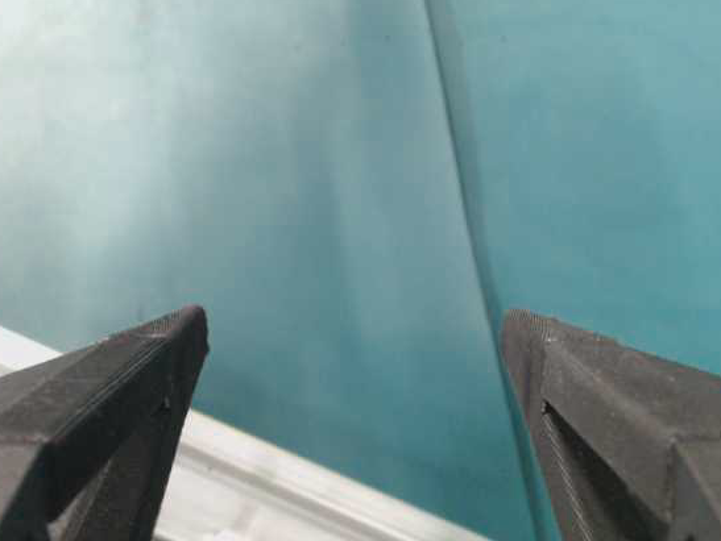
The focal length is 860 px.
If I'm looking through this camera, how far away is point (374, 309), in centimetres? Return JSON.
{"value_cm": 33.7}
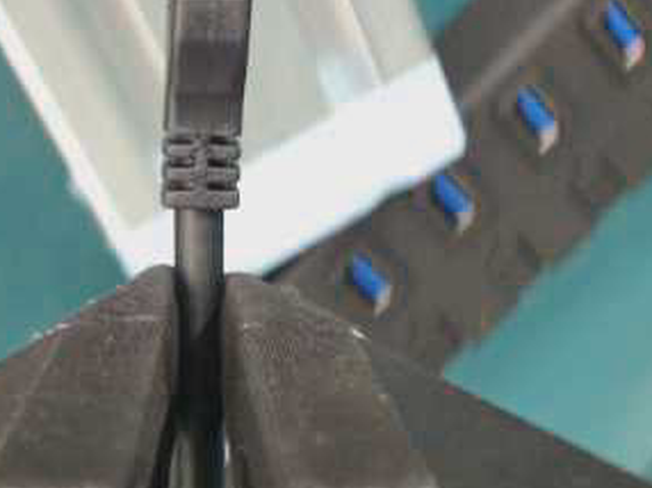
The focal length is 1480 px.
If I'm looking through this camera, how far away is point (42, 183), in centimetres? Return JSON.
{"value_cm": 25.3}
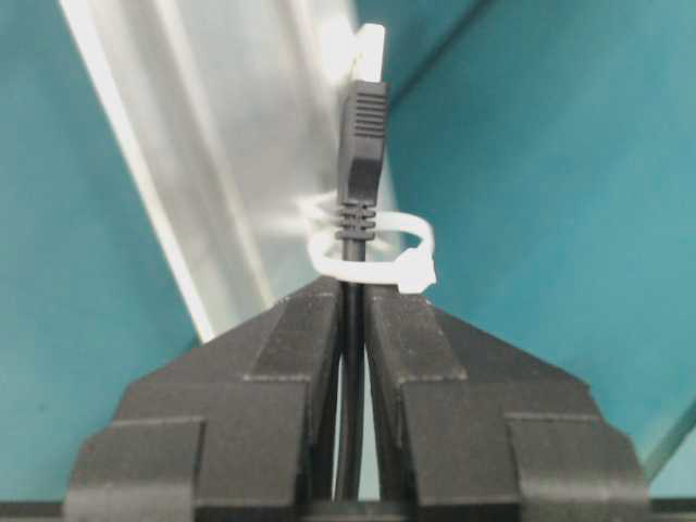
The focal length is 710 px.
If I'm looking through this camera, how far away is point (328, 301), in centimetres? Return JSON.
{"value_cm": 13.2}
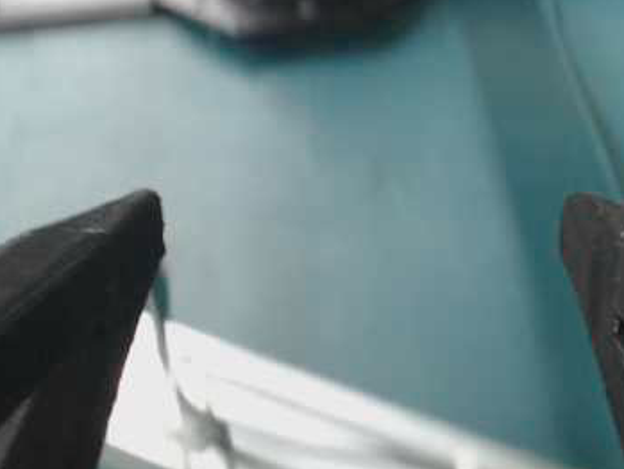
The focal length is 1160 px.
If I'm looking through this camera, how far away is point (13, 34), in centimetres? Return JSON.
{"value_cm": 77.3}
